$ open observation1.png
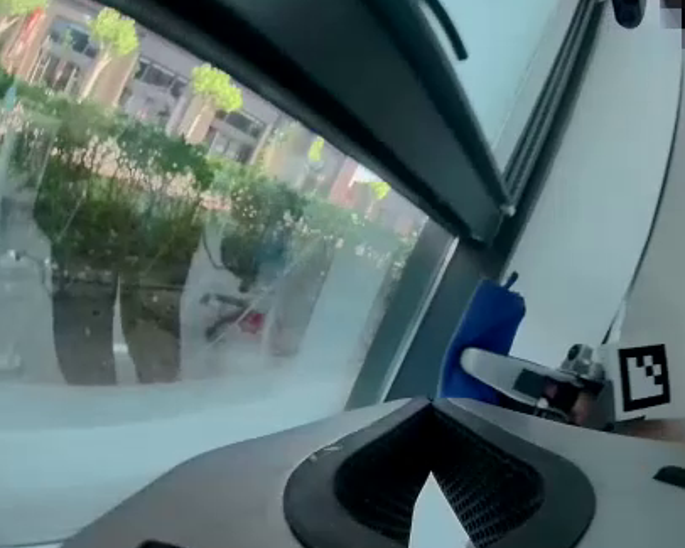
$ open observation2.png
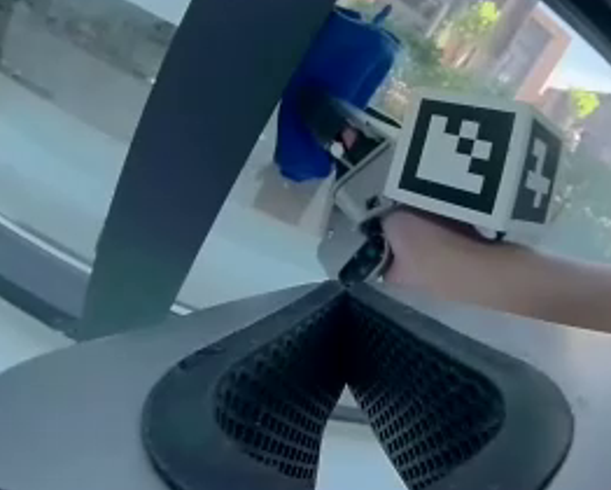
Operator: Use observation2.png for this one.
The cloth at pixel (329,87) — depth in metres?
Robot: 0.251 m
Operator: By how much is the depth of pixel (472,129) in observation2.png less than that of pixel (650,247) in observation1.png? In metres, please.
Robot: 0.104 m
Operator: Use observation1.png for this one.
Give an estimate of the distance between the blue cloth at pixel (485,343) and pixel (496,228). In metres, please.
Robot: 0.358 m
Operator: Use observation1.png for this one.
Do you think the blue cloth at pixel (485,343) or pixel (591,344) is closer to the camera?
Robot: the blue cloth at pixel (485,343)
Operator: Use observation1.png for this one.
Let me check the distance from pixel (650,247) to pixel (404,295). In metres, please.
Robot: 0.549 m
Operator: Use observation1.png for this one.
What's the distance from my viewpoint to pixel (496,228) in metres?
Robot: 0.457 m
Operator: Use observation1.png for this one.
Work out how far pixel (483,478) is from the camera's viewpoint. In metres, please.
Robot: 0.062 m
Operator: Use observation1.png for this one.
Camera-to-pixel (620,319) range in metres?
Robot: 0.290 m
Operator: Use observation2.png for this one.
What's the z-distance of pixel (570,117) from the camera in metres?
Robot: 0.388 m
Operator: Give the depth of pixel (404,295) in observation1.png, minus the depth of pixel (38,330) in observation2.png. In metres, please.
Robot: 0.155 m
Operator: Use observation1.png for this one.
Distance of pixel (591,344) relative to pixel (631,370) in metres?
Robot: 0.336 m
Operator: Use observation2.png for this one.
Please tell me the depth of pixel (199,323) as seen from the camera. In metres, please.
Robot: 0.095 m
